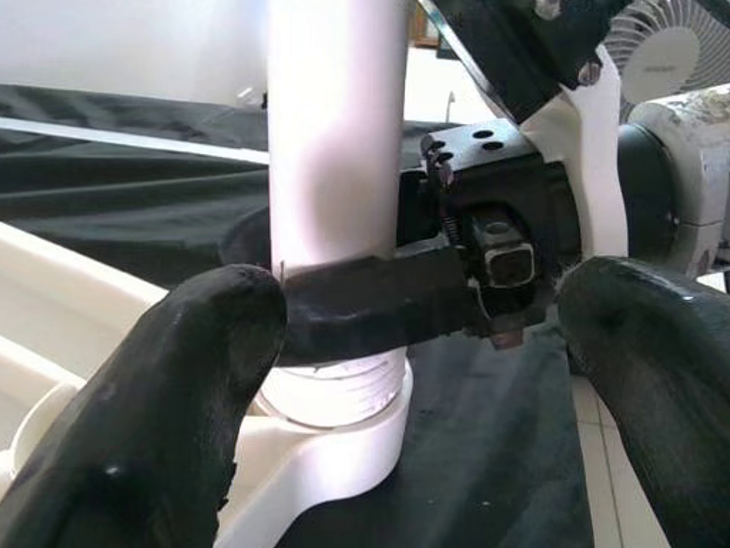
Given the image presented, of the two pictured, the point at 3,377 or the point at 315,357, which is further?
the point at 3,377

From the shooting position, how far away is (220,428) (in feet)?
0.24

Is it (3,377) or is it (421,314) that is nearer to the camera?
(421,314)

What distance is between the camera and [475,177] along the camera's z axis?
5.73 inches

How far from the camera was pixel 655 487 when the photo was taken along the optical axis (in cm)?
7.4

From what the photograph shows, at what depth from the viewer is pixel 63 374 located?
0.21 meters

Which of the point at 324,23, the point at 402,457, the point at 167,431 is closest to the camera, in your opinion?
the point at 167,431

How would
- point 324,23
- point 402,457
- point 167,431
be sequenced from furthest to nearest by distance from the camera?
point 402,457 → point 324,23 → point 167,431

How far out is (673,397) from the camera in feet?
0.23

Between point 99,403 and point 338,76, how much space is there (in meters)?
0.10

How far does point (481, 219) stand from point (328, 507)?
11.3cm

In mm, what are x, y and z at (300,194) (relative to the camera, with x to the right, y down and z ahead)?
(-16, -20, 144)

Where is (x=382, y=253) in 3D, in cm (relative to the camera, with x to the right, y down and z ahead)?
(0.5, -0.5, 15.2)

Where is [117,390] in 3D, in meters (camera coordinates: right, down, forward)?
(-0.027, 0.013, 0.063)

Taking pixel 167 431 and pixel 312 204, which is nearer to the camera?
pixel 167 431

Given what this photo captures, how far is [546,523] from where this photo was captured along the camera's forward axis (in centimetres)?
18.6

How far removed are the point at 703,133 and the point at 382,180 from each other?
8.7 cm

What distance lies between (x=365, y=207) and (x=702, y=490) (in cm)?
9.8

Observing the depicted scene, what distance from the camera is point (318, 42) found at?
0.425 ft

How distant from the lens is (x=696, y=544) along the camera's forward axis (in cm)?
6.6

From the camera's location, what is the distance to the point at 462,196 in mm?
147

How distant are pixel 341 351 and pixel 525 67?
79 millimetres
